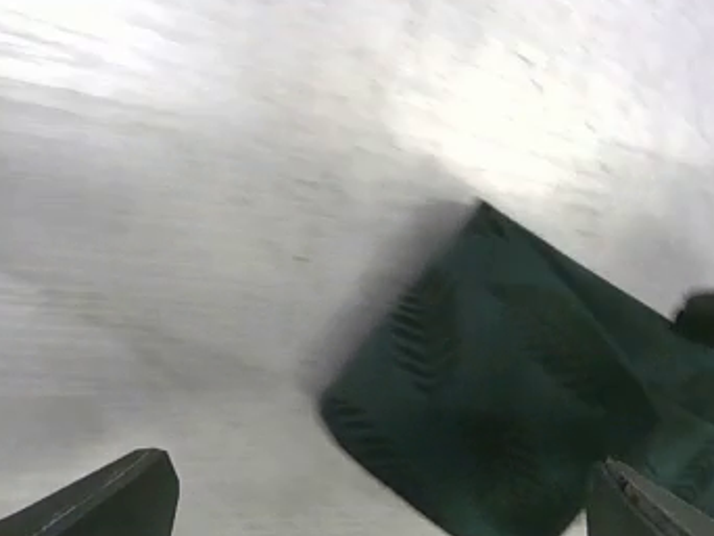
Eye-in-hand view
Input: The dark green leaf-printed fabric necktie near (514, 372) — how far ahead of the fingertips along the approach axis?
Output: 5.0 cm.
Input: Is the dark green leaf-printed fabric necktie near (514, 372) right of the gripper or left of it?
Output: Right.
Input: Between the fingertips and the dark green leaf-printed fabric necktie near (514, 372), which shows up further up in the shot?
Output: The dark green leaf-printed fabric necktie near (514, 372).
